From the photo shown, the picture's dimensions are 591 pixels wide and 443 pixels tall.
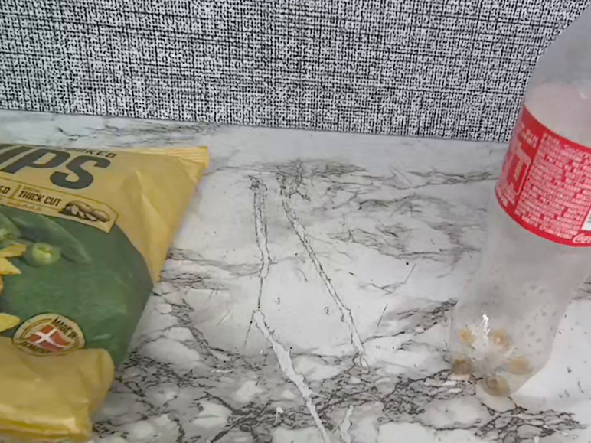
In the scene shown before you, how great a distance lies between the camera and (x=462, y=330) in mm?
297

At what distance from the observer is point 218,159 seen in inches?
18.93

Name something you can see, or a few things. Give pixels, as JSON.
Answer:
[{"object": "tall clear bottle", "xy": [578, 171]}]

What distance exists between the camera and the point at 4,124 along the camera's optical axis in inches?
20.37

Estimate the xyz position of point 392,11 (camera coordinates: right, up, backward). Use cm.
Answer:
(10.0, 19.3, -51.5)

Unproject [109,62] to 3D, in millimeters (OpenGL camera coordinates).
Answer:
(-181, 147, -555)

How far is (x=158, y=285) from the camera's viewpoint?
363 millimetres

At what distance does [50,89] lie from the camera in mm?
568

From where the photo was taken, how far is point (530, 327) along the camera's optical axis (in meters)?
0.262

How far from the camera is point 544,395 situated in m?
0.297

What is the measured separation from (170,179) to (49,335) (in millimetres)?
163

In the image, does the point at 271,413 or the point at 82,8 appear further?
the point at 82,8

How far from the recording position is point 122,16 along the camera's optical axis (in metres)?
0.535

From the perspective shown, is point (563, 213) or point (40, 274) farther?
point (40, 274)

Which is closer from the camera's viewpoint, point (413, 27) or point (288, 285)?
point (288, 285)

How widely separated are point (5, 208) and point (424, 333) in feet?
0.837

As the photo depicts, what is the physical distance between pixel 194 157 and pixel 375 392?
24.0cm

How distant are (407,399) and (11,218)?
0.239 m
